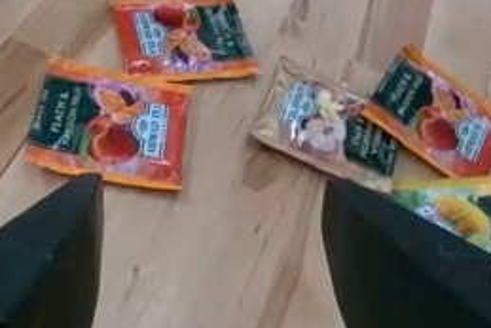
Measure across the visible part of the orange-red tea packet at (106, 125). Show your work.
Real size ~ 7.4 cm
Opposite edges: (36, 109), (182, 142)
Size in the image = sqrt((182 - 36)**2 + (142 - 109)**2) = 150 px
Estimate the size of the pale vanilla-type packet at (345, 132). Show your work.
Real size ~ 7.5 cm
Opposite edges: (265, 97), (395, 154)
Size in the image = sqrt((395 - 265)**2 + (154 - 97)**2) = 142 px
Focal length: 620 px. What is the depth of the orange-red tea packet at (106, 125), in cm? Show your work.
Depth = focal length * real size / size in the image = 620 * 7.4 / 150 = 30.6 cm
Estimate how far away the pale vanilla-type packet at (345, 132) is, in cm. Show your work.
Depth = focal length * real size / size in the image = 620 * 7.5 / 142 = 32.7 cm
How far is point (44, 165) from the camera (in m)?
0.288
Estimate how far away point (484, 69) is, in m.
0.386
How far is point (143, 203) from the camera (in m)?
0.287
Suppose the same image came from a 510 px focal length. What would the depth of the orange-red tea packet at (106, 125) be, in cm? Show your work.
Depth = focal length * real size / size in the image = 510 * 7.4 / 150 = 25.2 cm
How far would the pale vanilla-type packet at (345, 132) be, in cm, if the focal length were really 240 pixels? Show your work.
Depth = focal length * real size / size in the image = 240 * 7.5 / 142 = 12.7 cm
